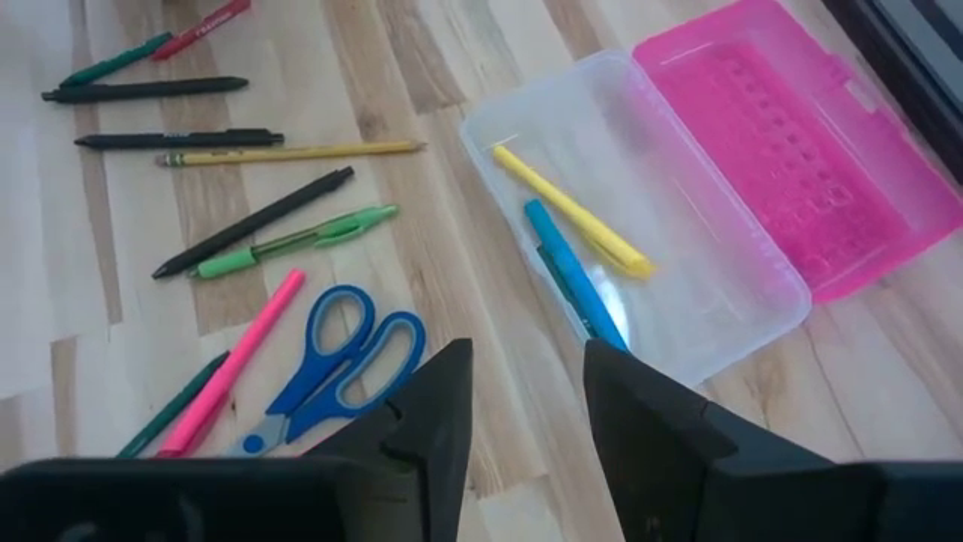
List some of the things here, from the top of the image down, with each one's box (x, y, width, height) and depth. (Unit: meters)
- plastic pencil box: [460, 0, 503, 385], 0.346 m
- dark green pen: [60, 32, 113, 55], 0.360 m
- black pen: [42, 77, 206, 27], 0.354 m
- black pen: [75, 129, 209, 22], 0.346 m
- yellow pencil: [156, 142, 270, 25], 0.343 m
- yellow highlighter: [494, 145, 161, 134], 0.316 m
- black pen: [152, 167, 202, 112], 0.321 m
- blue marker: [524, 199, 103, 153], 0.313 m
- green mechanical pencil: [190, 205, 209, 74], 0.324 m
- pink highlighter: [156, 269, 149, 189], 0.281 m
- blue scissors: [226, 285, 200, 173], 0.291 m
- dark green pen: [116, 352, 113, 107], 0.289 m

